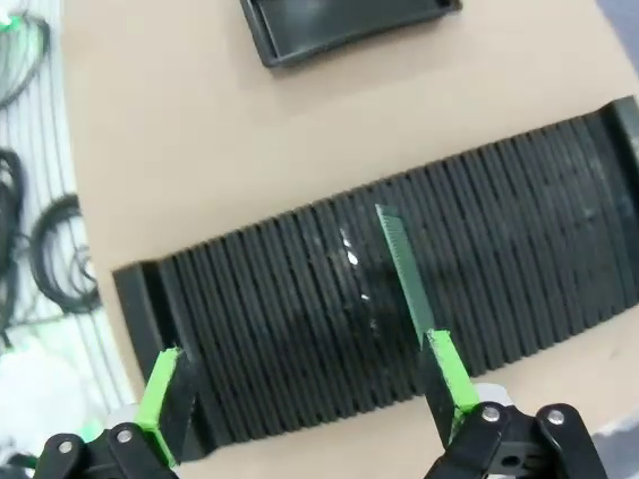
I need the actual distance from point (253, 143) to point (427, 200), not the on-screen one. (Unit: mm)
160 millimeters
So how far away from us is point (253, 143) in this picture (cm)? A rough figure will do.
36 centimeters
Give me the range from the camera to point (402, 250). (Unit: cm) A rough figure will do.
31 centimeters
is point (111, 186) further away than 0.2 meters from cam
Yes
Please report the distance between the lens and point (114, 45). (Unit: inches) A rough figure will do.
15 inches
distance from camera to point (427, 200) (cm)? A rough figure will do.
32 centimeters
